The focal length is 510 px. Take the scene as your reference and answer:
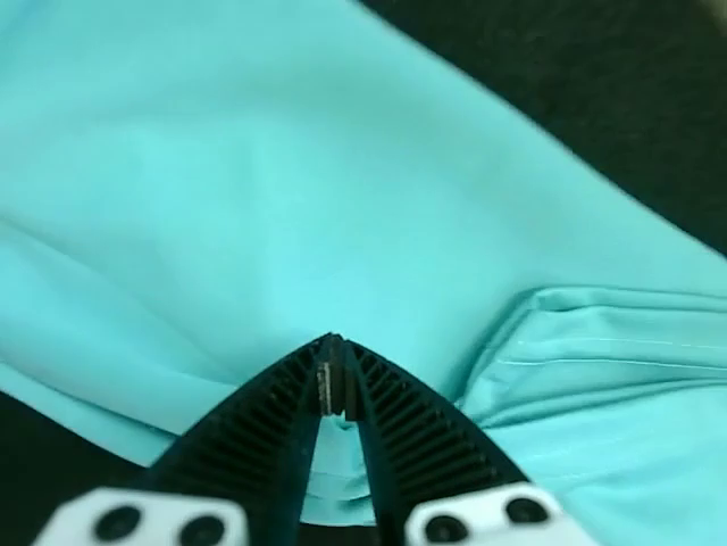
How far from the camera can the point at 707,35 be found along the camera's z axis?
0.144 metres

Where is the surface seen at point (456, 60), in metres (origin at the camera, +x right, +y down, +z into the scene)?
(0.022, -0.060, 0.144)

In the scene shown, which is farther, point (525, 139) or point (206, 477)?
point (525, 139)

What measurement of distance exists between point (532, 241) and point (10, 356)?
159 mm

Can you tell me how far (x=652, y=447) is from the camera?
162 millimetres

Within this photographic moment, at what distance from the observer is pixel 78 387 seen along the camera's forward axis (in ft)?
0.511

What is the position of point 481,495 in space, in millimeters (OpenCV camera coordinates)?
(16, 35, 80)

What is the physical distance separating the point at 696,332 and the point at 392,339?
9.3cm

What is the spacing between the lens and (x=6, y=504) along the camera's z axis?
16.8 cm

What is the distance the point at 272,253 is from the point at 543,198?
83 millimetres

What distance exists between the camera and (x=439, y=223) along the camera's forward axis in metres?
0.155

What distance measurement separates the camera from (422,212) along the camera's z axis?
15.4cm

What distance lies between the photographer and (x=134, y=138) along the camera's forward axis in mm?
146

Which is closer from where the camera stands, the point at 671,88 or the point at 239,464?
the point at 239,464

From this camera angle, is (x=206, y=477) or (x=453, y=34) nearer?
(x=206, y=477)

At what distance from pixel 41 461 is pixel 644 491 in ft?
0.640

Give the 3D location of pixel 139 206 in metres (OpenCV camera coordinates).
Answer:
(-0.068, -0.019, 0.147)

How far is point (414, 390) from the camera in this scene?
107 millimetres

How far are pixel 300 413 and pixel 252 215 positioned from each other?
7.2cm

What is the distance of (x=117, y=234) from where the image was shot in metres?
0.149

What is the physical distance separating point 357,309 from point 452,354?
0.033 meters
